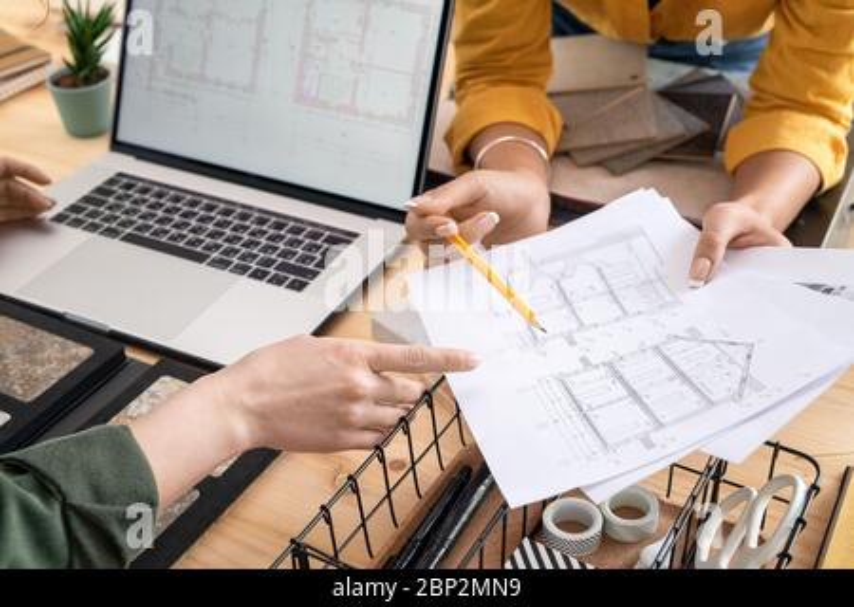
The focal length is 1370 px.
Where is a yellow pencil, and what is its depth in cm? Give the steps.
Pixel: (496, 281)
Endpoints: (454, 236), (545, 331)
Size in the image = √((545 − 454)² + (331 − 236)²) = 132 px
Actual size ≈ 9.1 cm
Depth = focal length × actual size ÷ size in the image = 1370 × 9.1 ÷ 132 = 94.4 cm
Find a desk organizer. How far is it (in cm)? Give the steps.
Pixel: (500, 528)
Endpoints: (317, 509), (818, 490)
Size in the image = √((818 − 317)² + (509 − 490)²) = 501 px
Actual size ≈ 33.4 cm
Depth = focal length × actual size ÷ size in the image = 1370 × 33.4 ÷ 501 = 91.3 cm
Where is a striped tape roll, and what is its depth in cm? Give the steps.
Pixel: (541, 558)
Endpoints: (513, 554), (591, 568)
Size in the image = √((591 − 513)² + (568 − 554)²) = 79 px
Actual size ≈ 4.9 cm
Depth = focal length × actual size ÷ size in the image = 1370 × 4.9 ÷ 79 = 85.0 cm
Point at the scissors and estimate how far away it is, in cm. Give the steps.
Pixel: (748, 526)
Endpoints: (697, 568), (805, 484)
Size in the image = √((805 − 697)² + (568 − 484)²) = 137 px
Actual size ≈ 7.5 cm
Depth = focal length × actual size ÷ size in the image = 1370 × 7.5 ÷ 137 = 75.0 cm
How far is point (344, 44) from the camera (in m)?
1.166
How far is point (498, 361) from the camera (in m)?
0.901
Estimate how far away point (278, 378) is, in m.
0.888
